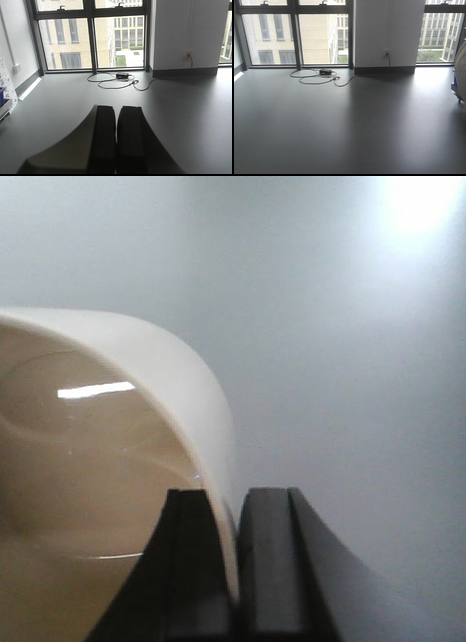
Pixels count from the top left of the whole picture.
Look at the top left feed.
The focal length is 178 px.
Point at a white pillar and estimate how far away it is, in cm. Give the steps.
Location: (174, 32)
Edges: (151, 38), (222, 38)
Size in pixels = 222 - 151 = 71 px
True size ~ 96.0 cm
Depth = focal length * true size / size in pixels = 178 * 96.0 / 71 = 240.7 cm
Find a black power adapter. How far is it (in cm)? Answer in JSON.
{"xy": [122, 75], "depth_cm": 265.5}
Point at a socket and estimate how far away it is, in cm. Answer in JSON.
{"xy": [188, 54], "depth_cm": 247.0}
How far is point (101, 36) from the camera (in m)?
2.857
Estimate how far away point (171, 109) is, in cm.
177.2
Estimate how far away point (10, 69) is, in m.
2.346
